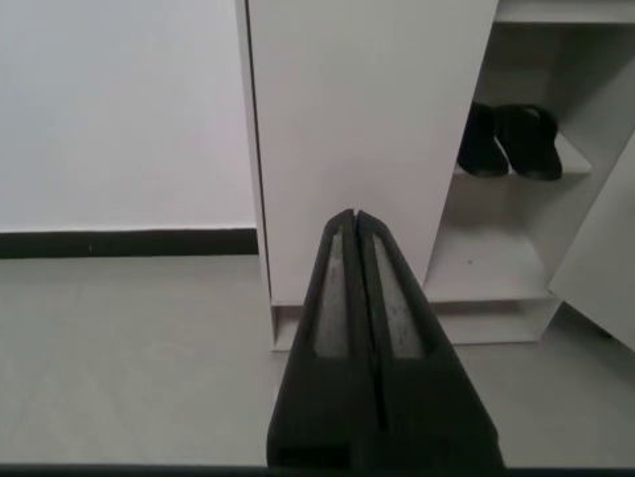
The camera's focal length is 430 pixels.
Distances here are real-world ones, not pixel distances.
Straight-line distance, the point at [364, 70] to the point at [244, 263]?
I get 668 millimeters.

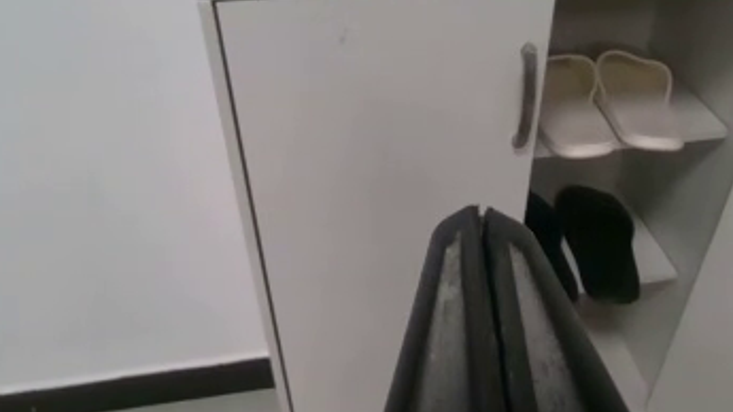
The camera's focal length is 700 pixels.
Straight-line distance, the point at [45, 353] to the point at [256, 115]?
I get 789 millimeters.

